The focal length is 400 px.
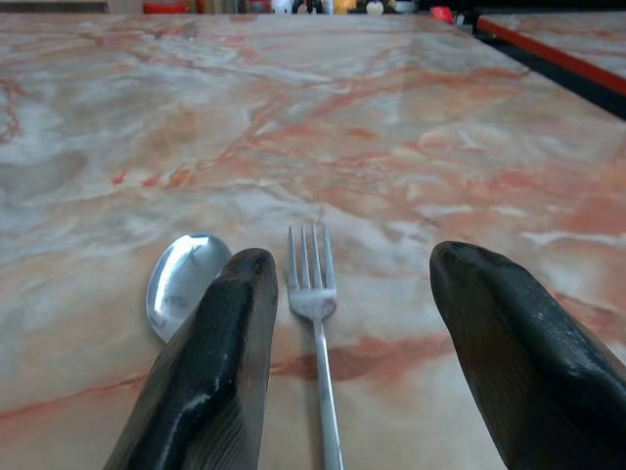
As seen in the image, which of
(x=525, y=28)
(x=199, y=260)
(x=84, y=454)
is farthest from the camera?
(x=525, y=28)

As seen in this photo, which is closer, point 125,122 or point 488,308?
point 488,308

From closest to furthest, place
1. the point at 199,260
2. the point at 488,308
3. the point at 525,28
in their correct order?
the point at 488,308
the point at 199,260
the point at 525,28

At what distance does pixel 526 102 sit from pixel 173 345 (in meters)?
0.454

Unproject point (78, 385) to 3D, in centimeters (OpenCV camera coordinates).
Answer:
(-9.2, 6.2, 15.8)

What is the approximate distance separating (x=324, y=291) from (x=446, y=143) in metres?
0.201

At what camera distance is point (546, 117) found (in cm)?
38.1

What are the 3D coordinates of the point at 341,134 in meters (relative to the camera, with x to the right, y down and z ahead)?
(0.028, -0.083, 0.343)

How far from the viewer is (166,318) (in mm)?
170

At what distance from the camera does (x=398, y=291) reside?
19.9cm

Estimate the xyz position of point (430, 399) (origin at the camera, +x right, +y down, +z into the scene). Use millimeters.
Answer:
(48, 66, 154)

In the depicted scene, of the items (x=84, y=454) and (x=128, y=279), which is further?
(x=128, y=279)

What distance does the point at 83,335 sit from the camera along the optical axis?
17.6 cm

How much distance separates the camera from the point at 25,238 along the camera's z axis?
0.228 meters

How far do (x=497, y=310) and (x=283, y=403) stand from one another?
107 millimetres

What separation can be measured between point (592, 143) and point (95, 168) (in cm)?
40.5

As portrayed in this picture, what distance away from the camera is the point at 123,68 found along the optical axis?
0.483 meters

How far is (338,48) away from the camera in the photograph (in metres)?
0.572

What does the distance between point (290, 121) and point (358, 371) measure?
25.7 centimetres

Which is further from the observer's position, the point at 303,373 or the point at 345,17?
the point at 345,17

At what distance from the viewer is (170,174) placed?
0.286m

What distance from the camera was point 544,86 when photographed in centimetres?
45.5

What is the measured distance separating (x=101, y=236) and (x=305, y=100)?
0.251m
